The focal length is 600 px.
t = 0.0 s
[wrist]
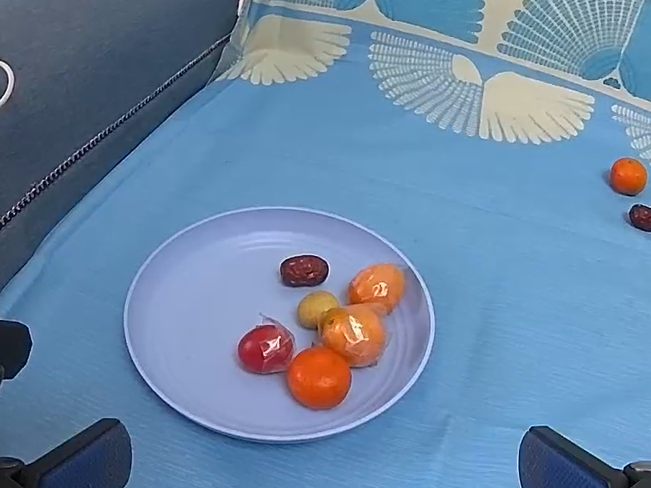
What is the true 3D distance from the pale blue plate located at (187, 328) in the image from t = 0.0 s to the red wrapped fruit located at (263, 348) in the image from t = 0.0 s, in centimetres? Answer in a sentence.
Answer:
The straight-line distance between the pale blue plate located at (187, 328) in the image from t = 0.0 s and the red wrapped fruit located at (263, 348) in the image from t = 0.0 s is 6.4 cm.
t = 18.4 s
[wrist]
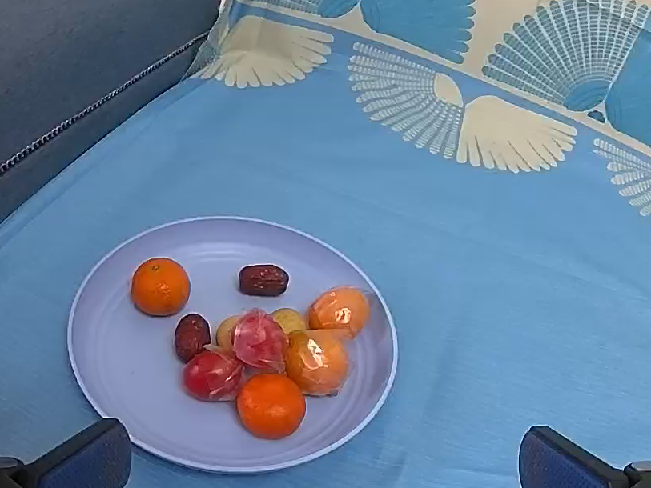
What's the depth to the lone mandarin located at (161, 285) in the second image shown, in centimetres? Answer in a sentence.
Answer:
The distance between the lens and the lone mandarin located at (161, 285) in the second image shown is 37.2 cm.
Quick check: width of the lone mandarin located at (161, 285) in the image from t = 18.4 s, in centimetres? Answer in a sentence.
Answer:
In reality, the lone mandarin located at (161, 285) in the image from t = 18.4 s is 4.0 cm wide.
